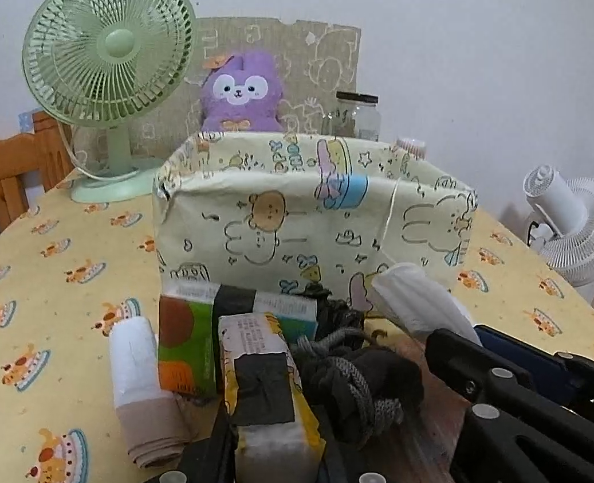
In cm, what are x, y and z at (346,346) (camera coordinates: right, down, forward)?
(2.1, 4.4, 14.5)

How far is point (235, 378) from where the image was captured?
0.337ft

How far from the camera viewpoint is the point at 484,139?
0.734 m

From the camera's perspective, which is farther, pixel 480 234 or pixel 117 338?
pixel 480 234

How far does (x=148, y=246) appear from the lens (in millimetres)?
318

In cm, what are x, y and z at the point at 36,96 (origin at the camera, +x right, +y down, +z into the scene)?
(-28.2, -18.8, 29.9)

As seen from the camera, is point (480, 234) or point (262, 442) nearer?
point (262, 442)

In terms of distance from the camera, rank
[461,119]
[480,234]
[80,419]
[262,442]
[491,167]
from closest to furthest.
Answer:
[262,442]
[80,419]
[480,234]
[461,119]
[491,167]

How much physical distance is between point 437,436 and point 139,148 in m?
0.687

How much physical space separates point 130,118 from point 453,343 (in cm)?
44.1

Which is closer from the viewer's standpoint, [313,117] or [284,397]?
[284,397]

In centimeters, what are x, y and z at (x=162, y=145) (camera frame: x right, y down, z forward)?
(-25.7, -20.1, 65.0)

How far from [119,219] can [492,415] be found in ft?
1.333

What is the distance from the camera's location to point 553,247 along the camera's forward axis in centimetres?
66.5

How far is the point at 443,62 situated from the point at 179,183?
2.318ft

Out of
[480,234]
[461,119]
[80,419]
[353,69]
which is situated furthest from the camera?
[461,119]

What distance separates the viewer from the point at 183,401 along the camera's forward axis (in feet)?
0.520

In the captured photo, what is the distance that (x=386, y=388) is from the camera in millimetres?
128

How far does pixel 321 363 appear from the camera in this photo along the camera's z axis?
125mm

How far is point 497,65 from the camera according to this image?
0.654m

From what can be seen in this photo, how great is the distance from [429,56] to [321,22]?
0.232m

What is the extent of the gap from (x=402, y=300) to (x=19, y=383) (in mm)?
223

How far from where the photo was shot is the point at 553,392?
9.4 centimetres
